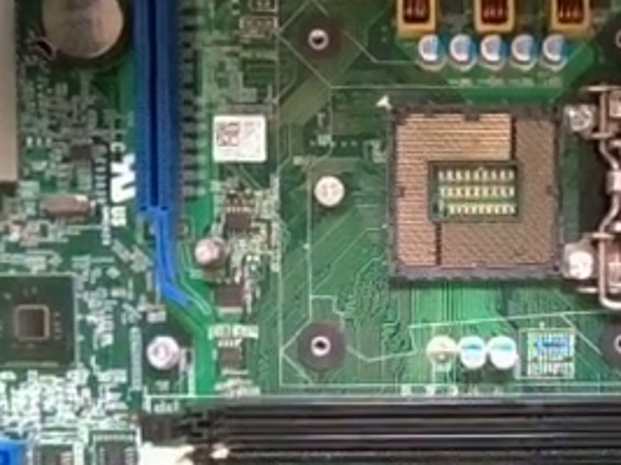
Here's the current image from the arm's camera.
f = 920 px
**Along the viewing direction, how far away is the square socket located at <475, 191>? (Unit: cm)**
approx. 22.4 centimeters

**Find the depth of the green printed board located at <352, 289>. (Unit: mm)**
approx. 228 millimeters

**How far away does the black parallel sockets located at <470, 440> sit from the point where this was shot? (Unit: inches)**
approx. 8.6 inches

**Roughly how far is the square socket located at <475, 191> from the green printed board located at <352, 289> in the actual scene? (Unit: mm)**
approx. 39 millimeters

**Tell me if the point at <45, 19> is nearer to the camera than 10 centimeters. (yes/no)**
no

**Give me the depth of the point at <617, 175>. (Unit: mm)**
approx. 216 millimeters

